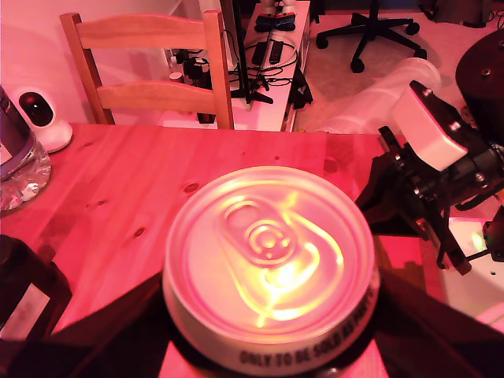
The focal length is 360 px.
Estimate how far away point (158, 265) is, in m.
0.496
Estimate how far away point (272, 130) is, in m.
1.222
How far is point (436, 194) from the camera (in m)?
0.304
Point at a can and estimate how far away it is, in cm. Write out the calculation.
Position in the image: (272, 279)
Opposite edges: (163, 289), (373, 253)
Size in the image = sqrt((373 - 163)**2 + (289 - 253)**2) = 213 px
True size ~ 5.5 cm
Distance = focal length * true size / size in the image = 360 * 5.5 / 213 = 9.3 cm
